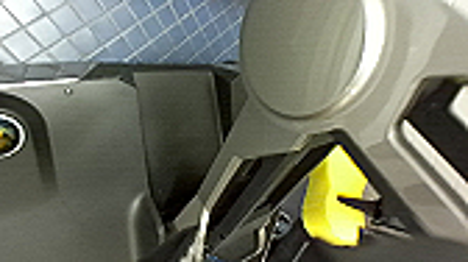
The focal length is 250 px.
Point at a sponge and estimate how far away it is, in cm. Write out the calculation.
Pixel: (330, 210)
Opposite edges: (308, 193), (361, 196)
Apparent size = sqrt((361 - 308)^2 + (196 - 193)^2) = 53 px
Real size: about 10.8 cm
Depth = focal length * real size / apparent size = 250 * 10.8 / 53 = 50.9 cm
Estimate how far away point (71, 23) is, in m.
0.53
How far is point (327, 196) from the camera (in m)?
0.53
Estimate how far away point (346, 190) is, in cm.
54.3
